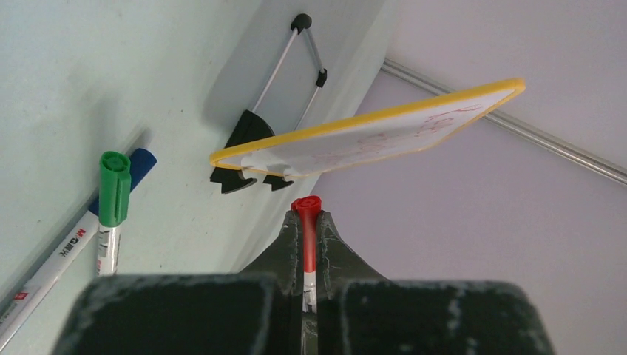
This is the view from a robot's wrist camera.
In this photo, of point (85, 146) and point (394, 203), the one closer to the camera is point (85, 146).
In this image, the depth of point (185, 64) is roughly eighteen centimetres.
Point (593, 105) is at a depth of sixty-eight centimetres.
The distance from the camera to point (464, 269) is eighty-two centimetres.
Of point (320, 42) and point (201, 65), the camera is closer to point (201, 65).
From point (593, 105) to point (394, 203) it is forty-eight centimetres.
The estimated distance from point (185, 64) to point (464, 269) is eighty-five centimetres.
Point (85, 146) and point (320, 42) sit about twenty-eight centimetres from each other.
